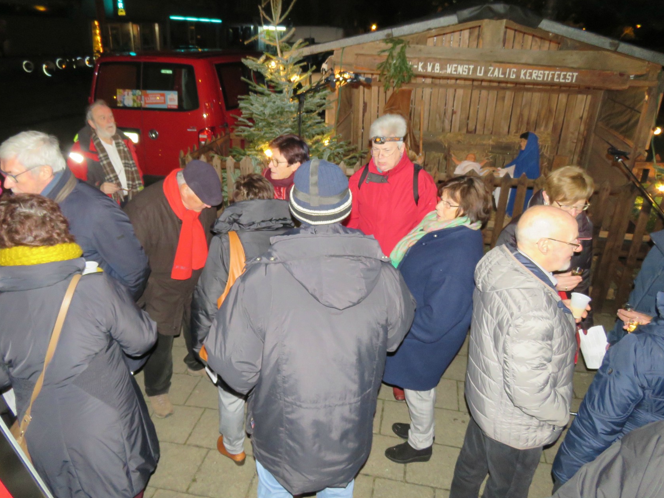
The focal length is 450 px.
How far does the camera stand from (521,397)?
201cm

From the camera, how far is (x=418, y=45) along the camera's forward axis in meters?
6.96

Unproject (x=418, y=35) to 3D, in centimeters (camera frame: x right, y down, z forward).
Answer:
(134, -334, 706)

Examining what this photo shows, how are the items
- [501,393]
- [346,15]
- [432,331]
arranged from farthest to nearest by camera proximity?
[346,15] → [432,331] → [501,393]

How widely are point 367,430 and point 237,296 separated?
2.88 feet

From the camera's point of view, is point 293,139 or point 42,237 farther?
point 293,139

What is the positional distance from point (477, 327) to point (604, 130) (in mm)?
7292

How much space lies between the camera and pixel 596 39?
6.38 metres

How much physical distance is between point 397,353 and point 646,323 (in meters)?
1.36

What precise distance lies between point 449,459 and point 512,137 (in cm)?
676

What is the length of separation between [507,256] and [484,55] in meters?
5.57

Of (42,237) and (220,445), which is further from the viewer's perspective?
(220,445)

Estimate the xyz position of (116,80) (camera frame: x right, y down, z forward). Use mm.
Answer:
(-3389, -2640, 6934)

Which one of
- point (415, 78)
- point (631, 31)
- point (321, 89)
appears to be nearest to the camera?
point (321, 89)

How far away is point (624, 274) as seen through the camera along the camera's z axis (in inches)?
197

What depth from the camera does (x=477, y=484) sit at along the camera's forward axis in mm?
2549

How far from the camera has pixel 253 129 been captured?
5.45 metres

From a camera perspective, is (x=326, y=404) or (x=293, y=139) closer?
(x=326, y=404)

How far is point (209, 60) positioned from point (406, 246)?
17.7ft

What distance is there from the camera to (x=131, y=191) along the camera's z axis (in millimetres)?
4819

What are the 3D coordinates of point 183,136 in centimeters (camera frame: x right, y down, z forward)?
(-225, -170, 672)

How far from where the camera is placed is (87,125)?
15.4 ft

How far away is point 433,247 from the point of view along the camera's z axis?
2.60 meters
